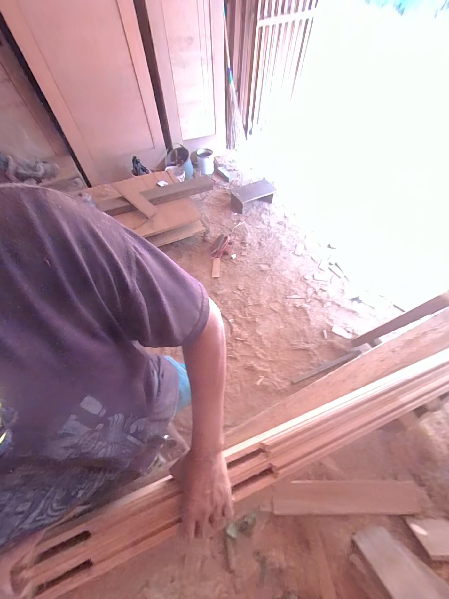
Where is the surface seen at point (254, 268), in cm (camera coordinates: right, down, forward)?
(23.2, -23.9, 172.3)

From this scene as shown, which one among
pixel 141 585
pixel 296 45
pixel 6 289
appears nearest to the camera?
pixel 6 289

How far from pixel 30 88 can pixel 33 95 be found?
0.039m

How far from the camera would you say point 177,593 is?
0.833 metres

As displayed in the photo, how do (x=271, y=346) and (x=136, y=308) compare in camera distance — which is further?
(x=271, y=346)

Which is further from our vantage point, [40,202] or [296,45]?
[296,45]

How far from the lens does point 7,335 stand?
14.6cm

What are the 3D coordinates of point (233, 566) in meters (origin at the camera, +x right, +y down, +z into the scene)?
(0.035, 1.029, 0.866)

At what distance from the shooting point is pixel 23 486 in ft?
0.657

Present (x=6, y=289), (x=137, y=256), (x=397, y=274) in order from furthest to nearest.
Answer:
1. (x=397, y=274)
2. (x=137, y=256)
3. (x=6, y=289)

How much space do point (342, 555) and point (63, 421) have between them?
48.73 inches

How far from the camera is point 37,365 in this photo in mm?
162

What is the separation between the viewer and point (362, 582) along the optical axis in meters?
0.795

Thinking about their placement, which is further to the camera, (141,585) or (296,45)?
(296,45)

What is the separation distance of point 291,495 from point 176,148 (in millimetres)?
2457

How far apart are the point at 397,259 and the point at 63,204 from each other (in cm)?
211.3

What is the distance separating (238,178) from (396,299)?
1698mm

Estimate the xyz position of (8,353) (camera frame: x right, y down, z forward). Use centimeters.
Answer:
(-14.2, 3.6, 14.8)

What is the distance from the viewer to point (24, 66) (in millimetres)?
1313

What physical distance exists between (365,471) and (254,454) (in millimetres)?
910

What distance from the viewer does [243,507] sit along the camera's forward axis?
933 mm

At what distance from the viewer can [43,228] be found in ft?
0.503

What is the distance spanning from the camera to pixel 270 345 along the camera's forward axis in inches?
56.57
